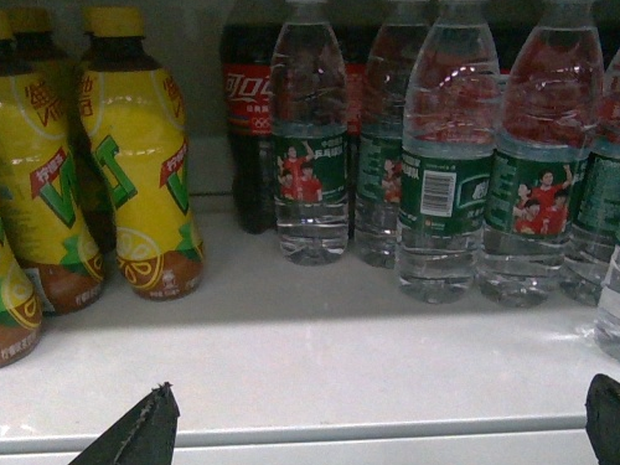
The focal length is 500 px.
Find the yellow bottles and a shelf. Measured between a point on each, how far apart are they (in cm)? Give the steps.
Yellow bottles: at (138, 172), depth ≈ 33.7 cm
Shelf: at (299, 360), depth ≈ 33.6 cm
Offset in the image plane ≈ 16.7 cm
Depth offset = 33.7 − 33.6 = 0.1 cm
Total distance = √(offset in the image plane² + depth offset²) = √(16.7² + 0.1²) = 16.7 cm
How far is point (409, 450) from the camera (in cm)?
28.0
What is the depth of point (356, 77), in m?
0.394
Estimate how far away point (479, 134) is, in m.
0.327
